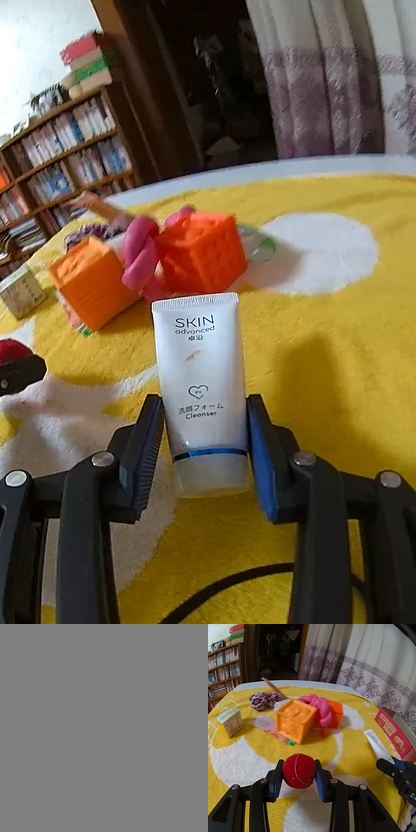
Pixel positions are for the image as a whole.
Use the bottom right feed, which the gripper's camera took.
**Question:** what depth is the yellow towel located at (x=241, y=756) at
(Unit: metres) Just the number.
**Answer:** 0.154

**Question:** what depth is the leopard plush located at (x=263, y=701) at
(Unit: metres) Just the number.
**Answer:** 0.236

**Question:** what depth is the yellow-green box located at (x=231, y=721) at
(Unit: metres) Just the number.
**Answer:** 0.168

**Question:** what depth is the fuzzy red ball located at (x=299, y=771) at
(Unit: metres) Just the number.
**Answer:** 0.090

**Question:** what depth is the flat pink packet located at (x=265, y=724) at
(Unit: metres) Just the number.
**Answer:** 0.203

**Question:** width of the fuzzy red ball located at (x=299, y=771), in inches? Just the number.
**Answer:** 1.4

